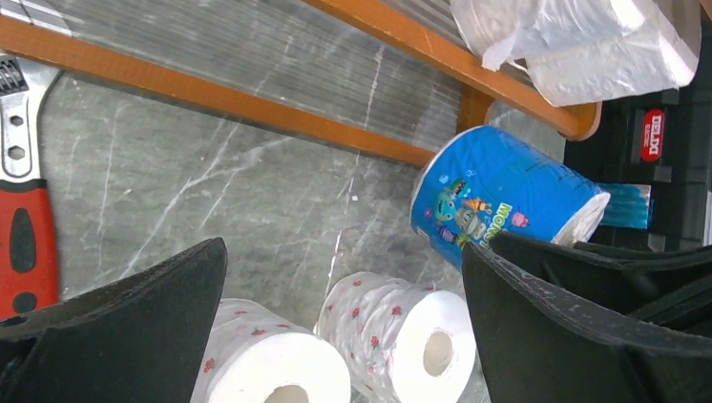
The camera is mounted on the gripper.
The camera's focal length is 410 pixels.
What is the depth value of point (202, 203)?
roughly 347 millimetres
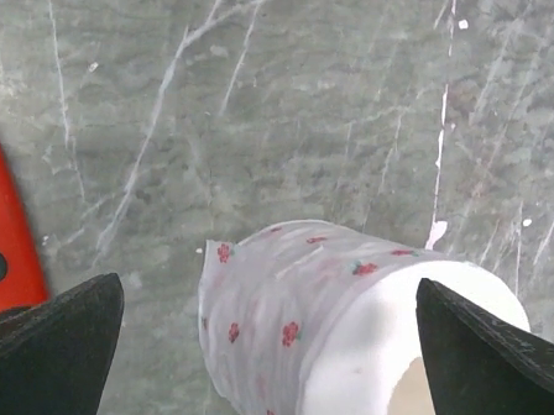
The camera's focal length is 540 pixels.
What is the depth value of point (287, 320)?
roughly 198 millimetres
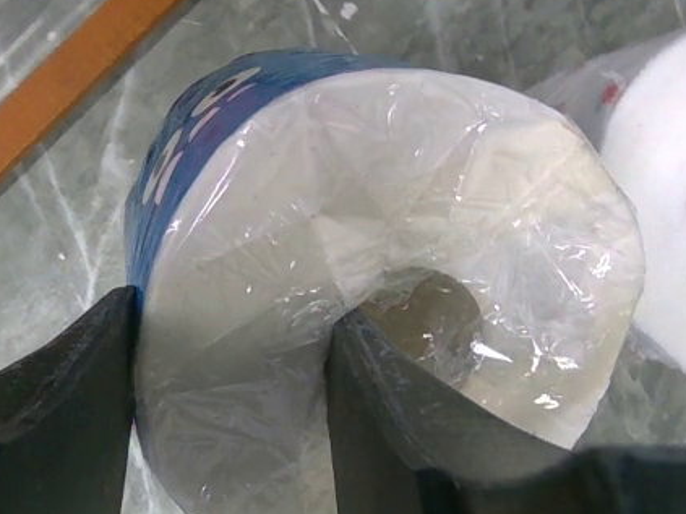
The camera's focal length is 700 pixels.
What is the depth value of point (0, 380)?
roughly 90 millimetres
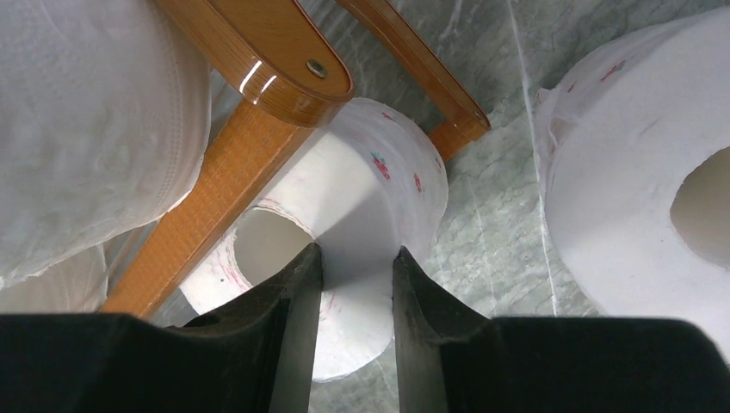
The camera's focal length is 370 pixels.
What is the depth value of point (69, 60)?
roughly 76 millimetres
